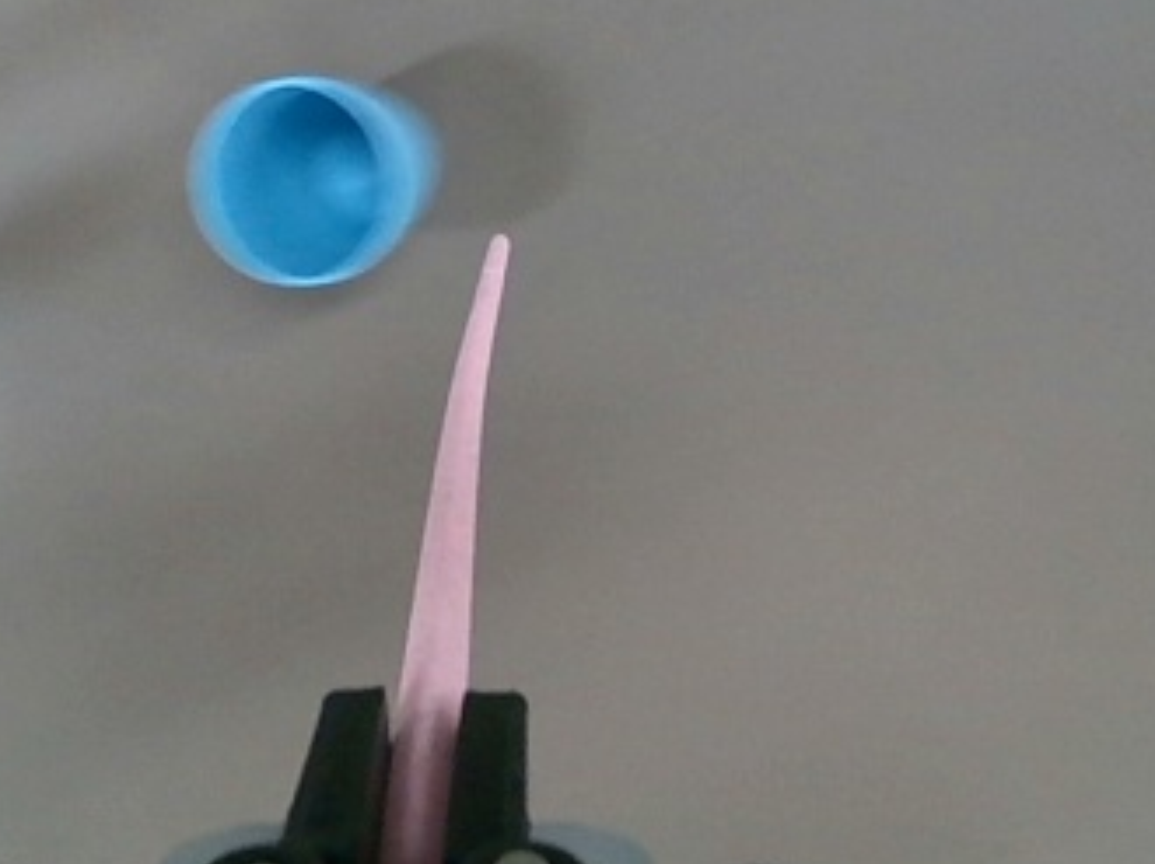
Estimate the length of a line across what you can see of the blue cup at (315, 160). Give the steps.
True size ~ 8.5 cm
Edges: (315, 78), (315, 285)
Apparent size = 285 - 78 = 207 px
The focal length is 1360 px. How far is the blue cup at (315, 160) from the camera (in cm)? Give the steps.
Depth = focal length * true size / apparent size = 1360 * 8.5 / 207 = 55.8 cm
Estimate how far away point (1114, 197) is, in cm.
55.9
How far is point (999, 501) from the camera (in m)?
0.590
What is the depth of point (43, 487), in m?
0.673
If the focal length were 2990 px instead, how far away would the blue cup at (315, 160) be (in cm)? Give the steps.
Depth = focal length * true size / apparent size = 2990 * 8.5 / 207 = 122.8 cm
